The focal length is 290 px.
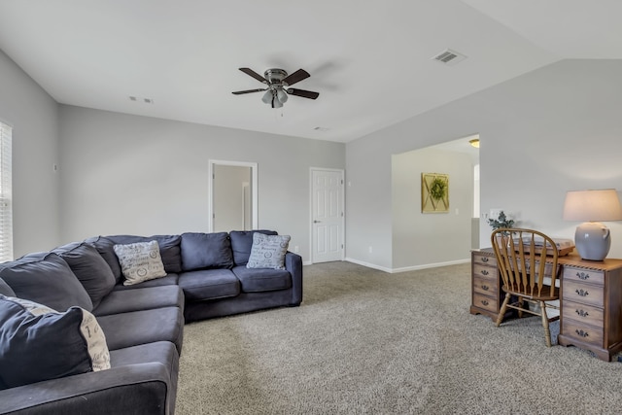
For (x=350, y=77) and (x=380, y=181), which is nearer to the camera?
(x=350, y=77)

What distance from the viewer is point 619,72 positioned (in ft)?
8.21

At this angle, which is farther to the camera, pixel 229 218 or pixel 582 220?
pixel 229 218

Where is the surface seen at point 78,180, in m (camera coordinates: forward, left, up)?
(4.12, 3.36, 0.39)

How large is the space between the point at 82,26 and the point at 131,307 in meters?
2.29

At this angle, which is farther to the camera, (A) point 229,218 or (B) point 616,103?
(A) point 229,218

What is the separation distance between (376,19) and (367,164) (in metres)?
3.51

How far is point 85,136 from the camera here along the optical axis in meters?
4.15

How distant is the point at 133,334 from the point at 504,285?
3.00 meters

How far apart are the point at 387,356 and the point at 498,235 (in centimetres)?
192

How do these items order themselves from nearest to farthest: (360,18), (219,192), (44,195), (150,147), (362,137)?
(360,18) → (44,195) → (150,147) → (362,137) → (219,192)

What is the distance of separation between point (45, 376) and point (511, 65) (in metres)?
4.08

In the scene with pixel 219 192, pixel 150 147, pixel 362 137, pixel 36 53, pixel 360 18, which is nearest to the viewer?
pixel 360 18

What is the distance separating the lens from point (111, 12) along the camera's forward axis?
84.2 inches

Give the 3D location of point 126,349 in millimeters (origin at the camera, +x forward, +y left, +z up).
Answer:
(1501, 969, -747)

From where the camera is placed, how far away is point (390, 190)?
5051mm

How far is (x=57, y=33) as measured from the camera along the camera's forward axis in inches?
94.7

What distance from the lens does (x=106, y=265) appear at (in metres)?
2.51

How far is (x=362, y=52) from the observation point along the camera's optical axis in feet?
8.79

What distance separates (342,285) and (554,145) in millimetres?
3018

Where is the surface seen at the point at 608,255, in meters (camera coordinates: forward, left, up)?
(2.55, -2.66, -0.43)

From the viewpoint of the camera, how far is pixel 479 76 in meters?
3.15

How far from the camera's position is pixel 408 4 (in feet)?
6.70
